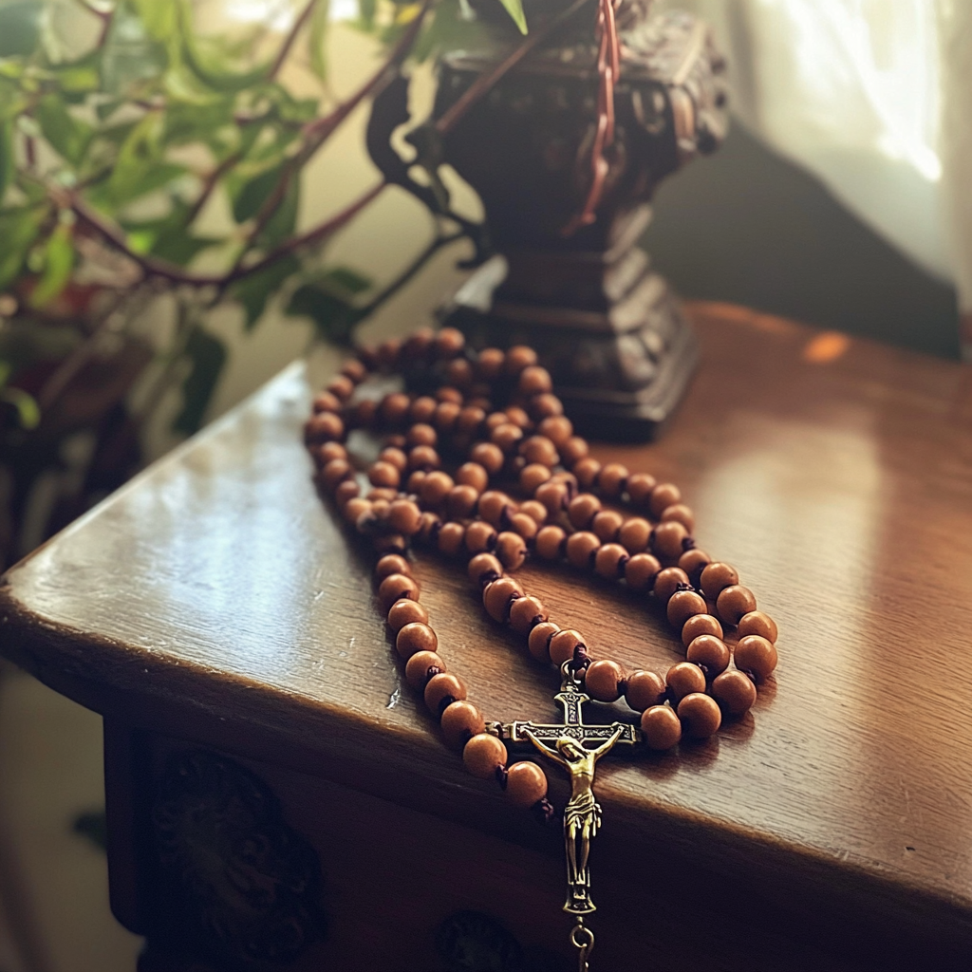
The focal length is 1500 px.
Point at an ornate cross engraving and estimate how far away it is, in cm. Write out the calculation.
Pixel: (581, 775)
Opposite edges: (566, 663), (585, 914)
Size in the image = √((585 - 566)² + (914 - 663)²) = 252 px
Physical size ≈ 5.4 cm
Depth = focal length × physical size / size in the image = 1500 × 5.4 / 252 = 32.1 cm
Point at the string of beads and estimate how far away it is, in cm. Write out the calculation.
Pixel: (526, 534)
Opposite edges: (343, 371), (739, 714)
Size in the image = √((739 - 343)² + (714 - 371)²) = 524 px
Physical size ≈ 13.3 cm
Depth = focal length × physical size / size in the image = 1500 × 13.3 / 524 = 38.1 cm
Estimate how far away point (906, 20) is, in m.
0.458
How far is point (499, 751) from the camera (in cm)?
32.3
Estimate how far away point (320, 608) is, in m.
0.362
